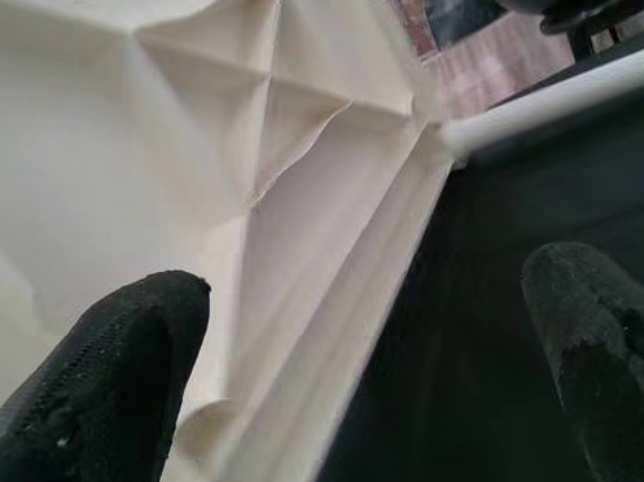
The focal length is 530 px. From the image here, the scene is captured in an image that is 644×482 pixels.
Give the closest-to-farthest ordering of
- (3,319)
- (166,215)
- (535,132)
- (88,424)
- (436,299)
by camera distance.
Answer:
1. (88,424)
2. (3,319)
3. (166,215)
4. (436,299)
5. (535,132)

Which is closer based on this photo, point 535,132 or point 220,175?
point 220,175

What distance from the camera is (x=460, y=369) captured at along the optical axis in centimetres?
30.8

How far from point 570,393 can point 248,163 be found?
0.234 m

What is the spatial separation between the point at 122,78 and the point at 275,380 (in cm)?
16.6

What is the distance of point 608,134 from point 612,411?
44.2 cm

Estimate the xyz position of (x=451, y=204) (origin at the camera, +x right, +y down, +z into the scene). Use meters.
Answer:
(0.124, -0.036, 0.505)

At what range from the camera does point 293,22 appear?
361mm

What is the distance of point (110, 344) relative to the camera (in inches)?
2.77

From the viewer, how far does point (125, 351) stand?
71 mm

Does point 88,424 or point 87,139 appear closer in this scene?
point 88,424

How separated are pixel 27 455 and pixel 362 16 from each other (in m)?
0.464

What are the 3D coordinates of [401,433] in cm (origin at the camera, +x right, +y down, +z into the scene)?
(4.3, 10.5, 29.1)

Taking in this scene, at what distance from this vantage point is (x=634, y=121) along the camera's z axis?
17.34 inches

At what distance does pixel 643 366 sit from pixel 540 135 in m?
0.503

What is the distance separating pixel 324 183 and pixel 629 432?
0.957ft

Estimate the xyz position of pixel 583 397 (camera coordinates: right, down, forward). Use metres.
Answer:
(0.040, 0.024, 0.080)

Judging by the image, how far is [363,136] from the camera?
0.409m

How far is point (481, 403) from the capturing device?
0.280m

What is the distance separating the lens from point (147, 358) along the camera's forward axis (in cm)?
7.5

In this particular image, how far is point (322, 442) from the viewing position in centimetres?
29.9

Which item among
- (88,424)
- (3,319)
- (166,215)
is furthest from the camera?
(166,215)

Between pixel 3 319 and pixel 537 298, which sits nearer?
pixel 537 298
